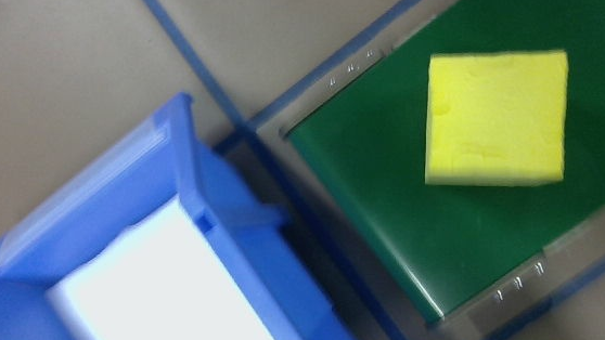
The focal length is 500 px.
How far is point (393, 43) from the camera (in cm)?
36.9
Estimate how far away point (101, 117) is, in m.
0.41
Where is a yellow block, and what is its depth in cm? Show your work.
Pixel: (496, 106)
Endpoints: (427, 118), (564, 118)
Apparent size = 564 − 427 = 137 px
True size ≈ 6.4 cm
Depth = focal length × true size ÷ apparent size = 500 × 6.4 ÷ 137 = 23.4 cm
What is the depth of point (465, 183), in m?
0.28
